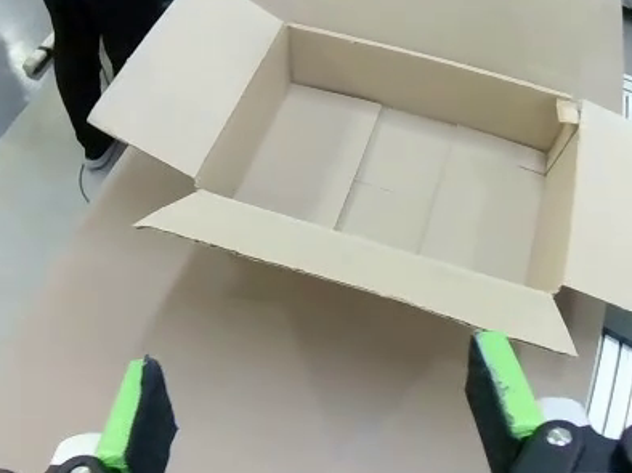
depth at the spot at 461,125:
28.0 inches.
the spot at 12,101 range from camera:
75.4 inches.
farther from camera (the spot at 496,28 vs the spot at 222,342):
The spot at 496,28.
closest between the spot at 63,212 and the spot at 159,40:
The spot at 159,40.
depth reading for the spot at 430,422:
21.1 inches.
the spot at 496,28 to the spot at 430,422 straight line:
22.9 inches.
